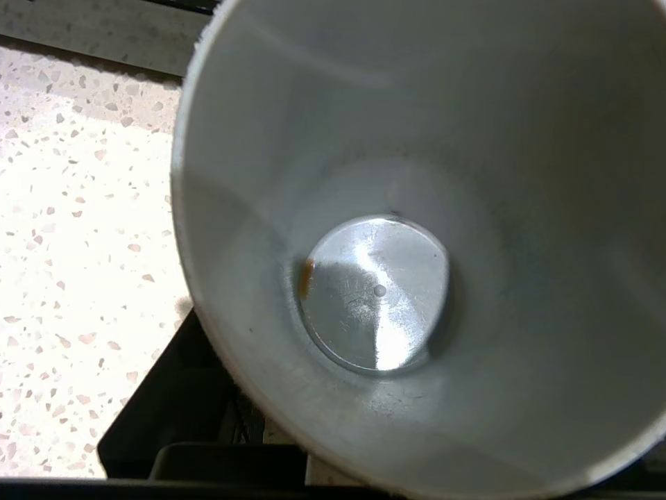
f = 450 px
- Compute the depth difference, the surface at (x=117, y=39) minus the surface at (x=597, y=190). Reply in plain English.
- Around 74 mm deeper.
- Compute the depth difference, the surface at (x=321, y=309) minus the surface at (x=621, y=123). Reply in plain English.
- Around 67 mm deeper.
- camera distance: the surface at (x=80, y=90) less than the surface at (x=352, y=321)? Return a boolean.
- False
- So how far is the surface at (x=597, y=190) from the surface at (x=80, y=90)? Reply in plain English.
- Looks like 179 mm.
